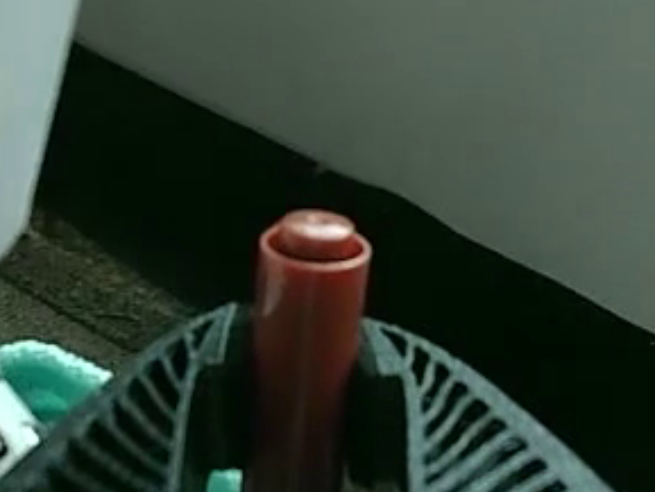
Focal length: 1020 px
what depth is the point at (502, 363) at 0.417 m, roughly.
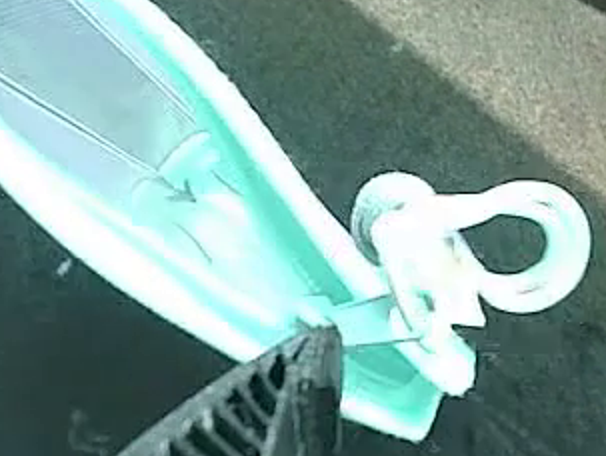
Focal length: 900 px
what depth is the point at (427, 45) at 0.388 m, roughly.
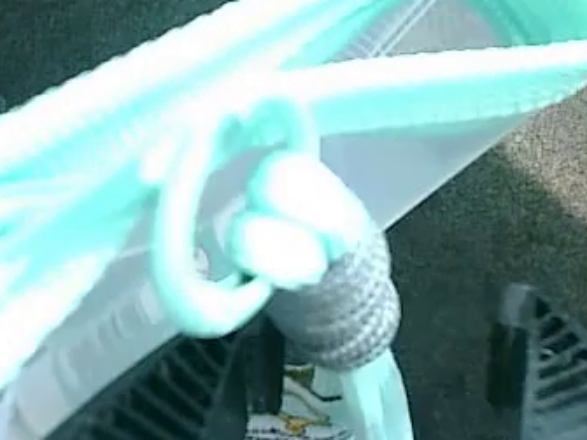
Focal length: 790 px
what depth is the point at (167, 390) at 0.107 m, roughly.
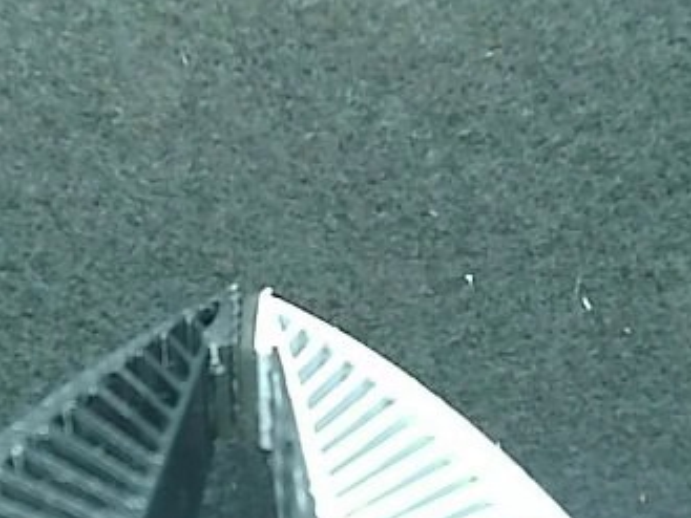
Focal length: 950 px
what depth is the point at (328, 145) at 0.181 m, roughly.
